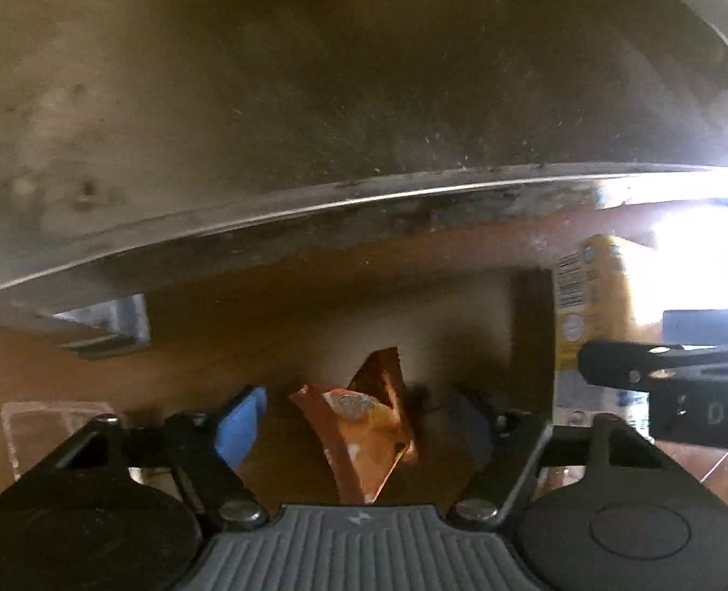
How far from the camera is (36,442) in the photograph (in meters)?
0.12

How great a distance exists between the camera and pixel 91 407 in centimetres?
13.3

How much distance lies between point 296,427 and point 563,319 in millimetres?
132

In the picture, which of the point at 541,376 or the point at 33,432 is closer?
the point at 33,432

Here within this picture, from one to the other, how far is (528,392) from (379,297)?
0.09 metres

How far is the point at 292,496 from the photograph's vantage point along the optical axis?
15.6 centimetres

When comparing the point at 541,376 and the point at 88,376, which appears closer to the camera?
the point at 88,376

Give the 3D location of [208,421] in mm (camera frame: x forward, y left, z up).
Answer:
(97, 41, -33)

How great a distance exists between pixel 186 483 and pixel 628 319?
0.566ft

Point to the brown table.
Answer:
(67, 362)

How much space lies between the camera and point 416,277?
0.18 meters

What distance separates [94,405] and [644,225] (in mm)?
315

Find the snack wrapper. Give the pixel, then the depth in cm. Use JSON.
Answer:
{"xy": [370, 437], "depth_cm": 12.5}

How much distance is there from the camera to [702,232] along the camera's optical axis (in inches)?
8.96

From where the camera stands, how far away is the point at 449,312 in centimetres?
17.9

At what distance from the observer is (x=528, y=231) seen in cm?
19.1

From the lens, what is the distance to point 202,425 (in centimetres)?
9.5

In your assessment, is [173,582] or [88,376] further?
[88,376]

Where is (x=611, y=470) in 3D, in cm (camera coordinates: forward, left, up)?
(6.4, -4.9, -3.5)
